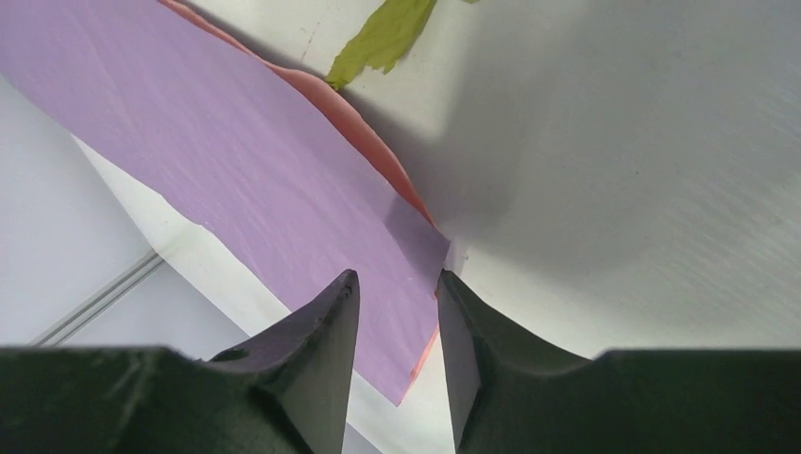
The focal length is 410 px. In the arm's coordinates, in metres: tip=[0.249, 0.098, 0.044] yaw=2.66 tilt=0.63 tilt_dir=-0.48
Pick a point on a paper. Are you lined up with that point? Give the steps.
Paper: pixel (171, 101)
Spot straight below the gripper: (446, 223)
Error right in the picture ≈ -0.189 m
Error up in the picture ≈ -0.010 m (measured in the arm's xy plane; from this camera angle, the point appears above the landing spot)
Picture right, in the arm's axes = (cos(yaw), sin(yaw)) = (cos(2.66), sin(2.66)) = (-0.886, 0.463)
Picture up, in the arm's axes = (-sin(yaw), cos(yaw)) = (-0.463, -0.886)
Move = error right × picture right + error up × picture up = -0.189 × (-0.886, 0.463) + (-0.010) × (-0.463, -0.886) = (0.172, -0.079) m
Target = tip + move = (0.249, 0.098) + (0.172, -0.079) = (0.421, 0.019) m
Distance to move = √(0.172² + (-0.079)²) = 0.189 m
Lined up (within 0.02 m)? 0.189 ≥ 0.02, so no
